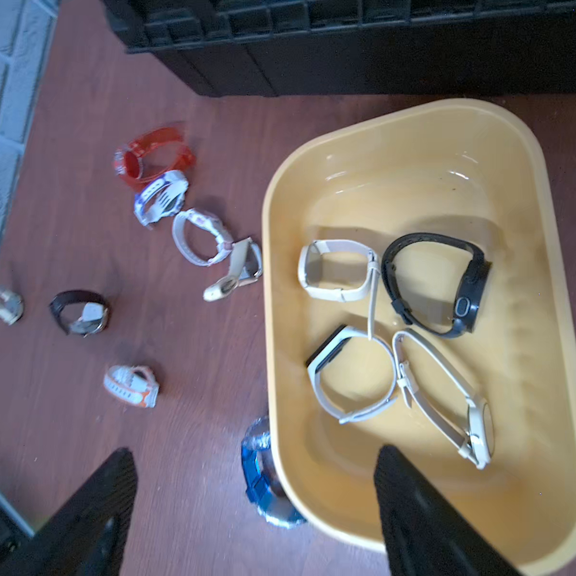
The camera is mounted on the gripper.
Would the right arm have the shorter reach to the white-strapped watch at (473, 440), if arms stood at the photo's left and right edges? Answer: Yes
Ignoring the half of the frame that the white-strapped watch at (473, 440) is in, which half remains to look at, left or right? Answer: Left
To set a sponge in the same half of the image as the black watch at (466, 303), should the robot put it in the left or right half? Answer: Right
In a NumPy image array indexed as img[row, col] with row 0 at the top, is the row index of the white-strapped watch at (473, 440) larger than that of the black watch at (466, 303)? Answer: Yes
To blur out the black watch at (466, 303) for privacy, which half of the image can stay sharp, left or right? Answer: Left
